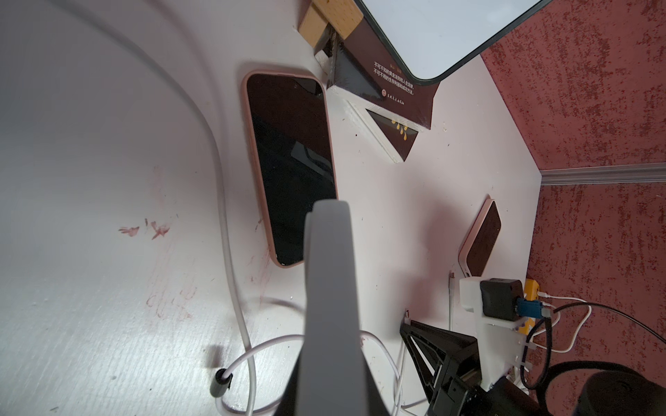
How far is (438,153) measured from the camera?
34.9 centimetres

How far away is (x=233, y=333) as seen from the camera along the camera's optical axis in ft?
0.606

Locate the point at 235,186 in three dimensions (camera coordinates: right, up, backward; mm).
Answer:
(-74, 14, -182)

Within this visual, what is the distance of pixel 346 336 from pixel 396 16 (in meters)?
0.218

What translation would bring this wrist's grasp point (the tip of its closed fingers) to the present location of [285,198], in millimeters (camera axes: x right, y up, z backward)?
(-38, 57, -102)

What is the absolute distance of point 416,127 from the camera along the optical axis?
276 mm

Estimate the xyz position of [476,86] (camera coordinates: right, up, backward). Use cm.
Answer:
(25.6, 19.8, -41.0)

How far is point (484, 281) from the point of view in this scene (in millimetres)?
223

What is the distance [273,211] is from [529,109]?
63.6 cm

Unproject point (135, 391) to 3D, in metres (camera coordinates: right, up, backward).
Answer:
(-0.126, -0.112, -0.150)

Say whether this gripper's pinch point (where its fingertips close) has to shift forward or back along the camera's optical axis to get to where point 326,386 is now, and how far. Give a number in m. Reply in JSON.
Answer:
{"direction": "back", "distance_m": 0.040}

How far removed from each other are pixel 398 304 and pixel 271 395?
0.176 meters

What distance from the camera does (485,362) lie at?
0.215 meters

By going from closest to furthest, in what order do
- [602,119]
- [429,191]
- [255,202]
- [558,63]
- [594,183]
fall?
[255,202] < [429,191] < [558,63] < [602,119] < [594,183]

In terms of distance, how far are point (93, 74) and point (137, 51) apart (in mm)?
27

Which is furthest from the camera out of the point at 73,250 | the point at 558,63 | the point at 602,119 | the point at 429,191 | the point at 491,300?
the point at 602,119

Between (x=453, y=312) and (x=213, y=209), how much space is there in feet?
1.311

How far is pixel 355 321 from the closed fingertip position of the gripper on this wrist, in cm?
4.0

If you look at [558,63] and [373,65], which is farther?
[558,63]

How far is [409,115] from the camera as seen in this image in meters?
0.257

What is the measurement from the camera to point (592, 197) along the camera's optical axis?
628 mm

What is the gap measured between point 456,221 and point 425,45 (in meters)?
0.273

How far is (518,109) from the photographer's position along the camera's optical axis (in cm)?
54.0

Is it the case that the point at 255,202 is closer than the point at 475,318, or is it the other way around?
the point at 255,202

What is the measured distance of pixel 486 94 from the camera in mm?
436

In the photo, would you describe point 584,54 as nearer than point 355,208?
No

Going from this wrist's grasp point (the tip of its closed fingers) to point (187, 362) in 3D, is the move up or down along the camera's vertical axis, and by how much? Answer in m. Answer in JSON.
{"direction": "down", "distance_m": 0.054}
